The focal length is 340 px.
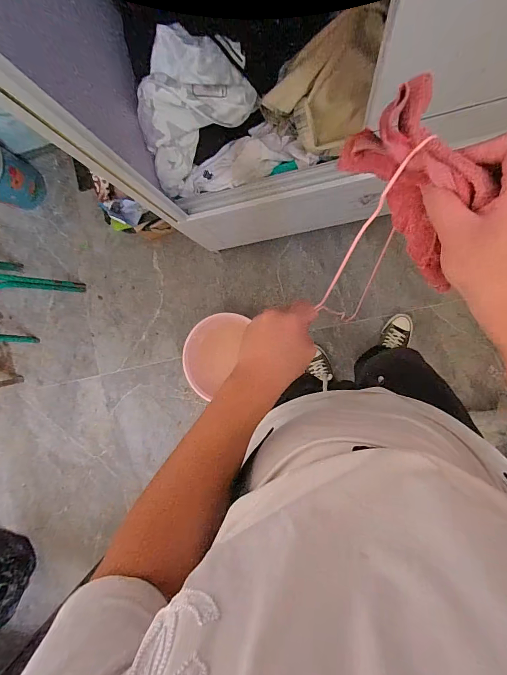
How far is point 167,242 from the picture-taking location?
1.42 metres

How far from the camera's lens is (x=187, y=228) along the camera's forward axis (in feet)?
4.34

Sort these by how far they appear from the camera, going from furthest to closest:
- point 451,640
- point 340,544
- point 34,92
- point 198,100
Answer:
point 198,100 > point 34,92 > point 340,544 > point 451,640

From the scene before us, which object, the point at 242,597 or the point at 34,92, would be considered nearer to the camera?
the point at 242,597

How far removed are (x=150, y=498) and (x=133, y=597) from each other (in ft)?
0.30

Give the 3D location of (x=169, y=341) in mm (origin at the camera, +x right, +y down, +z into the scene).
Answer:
(-365, 17, 1483)

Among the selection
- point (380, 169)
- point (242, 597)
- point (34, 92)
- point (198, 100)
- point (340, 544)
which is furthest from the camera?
point (198, 100)

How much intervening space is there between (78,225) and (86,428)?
0.93m

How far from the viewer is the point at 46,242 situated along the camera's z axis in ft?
5.12

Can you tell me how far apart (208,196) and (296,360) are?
72.6cm

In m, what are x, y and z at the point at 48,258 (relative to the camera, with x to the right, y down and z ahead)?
(-0.938, -0.361, 1.560)

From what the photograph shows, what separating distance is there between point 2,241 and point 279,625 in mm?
1898

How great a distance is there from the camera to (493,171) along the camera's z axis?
265mm

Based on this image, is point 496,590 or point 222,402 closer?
point 496,590

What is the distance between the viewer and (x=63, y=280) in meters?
1.53

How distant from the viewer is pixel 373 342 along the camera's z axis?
1.33 metres

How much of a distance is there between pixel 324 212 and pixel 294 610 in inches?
51.98

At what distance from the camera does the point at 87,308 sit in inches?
59.99

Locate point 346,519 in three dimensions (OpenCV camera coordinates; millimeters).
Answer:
(68, 133, 248)

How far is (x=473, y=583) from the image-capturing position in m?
0.19

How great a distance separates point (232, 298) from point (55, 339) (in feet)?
2.72

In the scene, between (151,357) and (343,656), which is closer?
(343,656)

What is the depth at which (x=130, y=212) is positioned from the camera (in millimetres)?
1156
